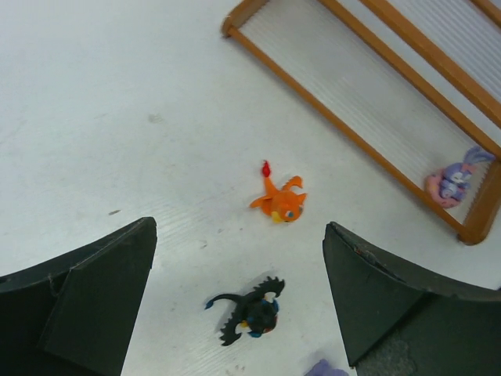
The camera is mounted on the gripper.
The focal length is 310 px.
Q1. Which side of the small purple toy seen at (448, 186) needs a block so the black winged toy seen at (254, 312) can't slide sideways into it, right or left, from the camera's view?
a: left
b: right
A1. a

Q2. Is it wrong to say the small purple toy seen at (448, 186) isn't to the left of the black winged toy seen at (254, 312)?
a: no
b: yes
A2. a

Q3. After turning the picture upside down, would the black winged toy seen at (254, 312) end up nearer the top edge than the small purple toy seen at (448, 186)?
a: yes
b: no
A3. a

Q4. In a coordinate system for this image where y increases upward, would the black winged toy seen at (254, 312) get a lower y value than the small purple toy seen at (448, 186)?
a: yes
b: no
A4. a

